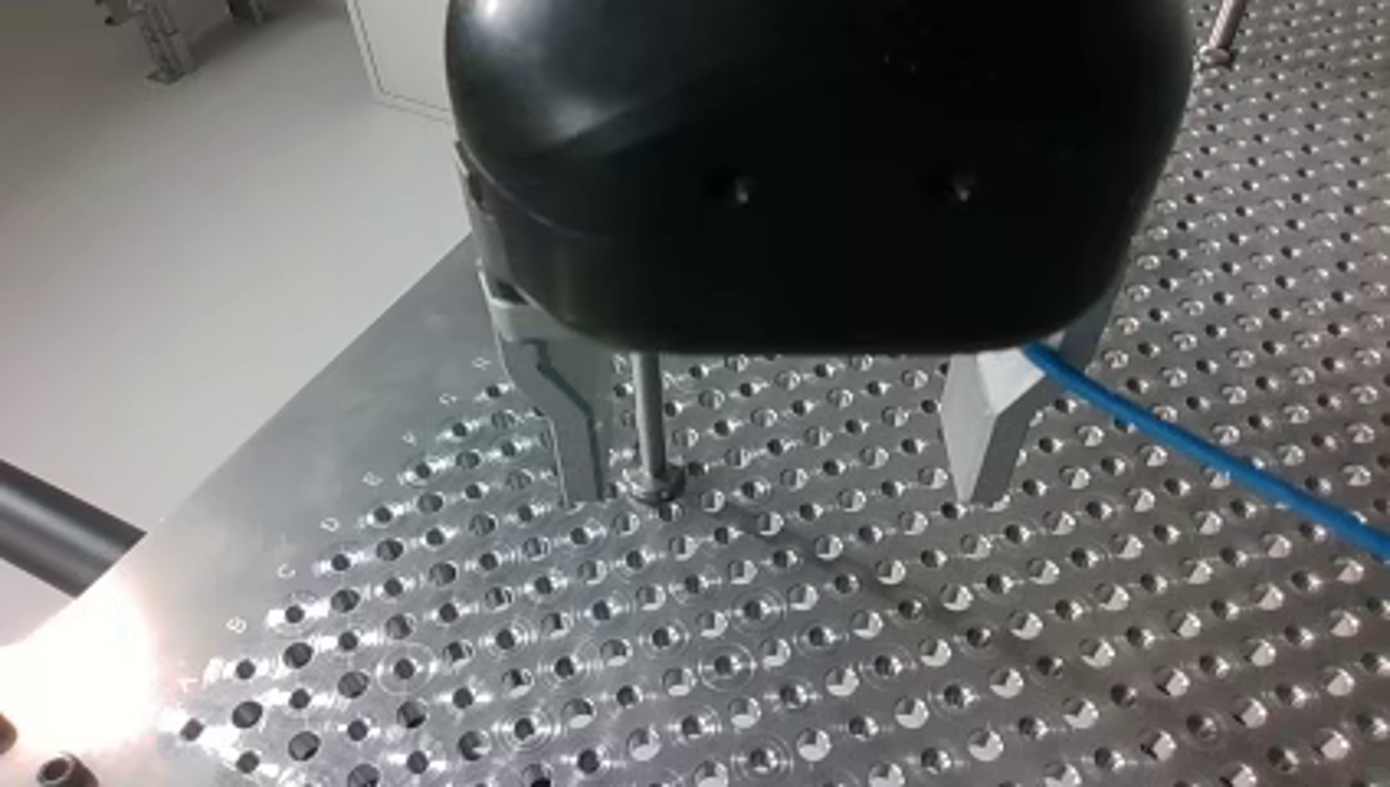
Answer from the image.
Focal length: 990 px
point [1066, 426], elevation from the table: 0.0 inches
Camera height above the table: 10.0 inches
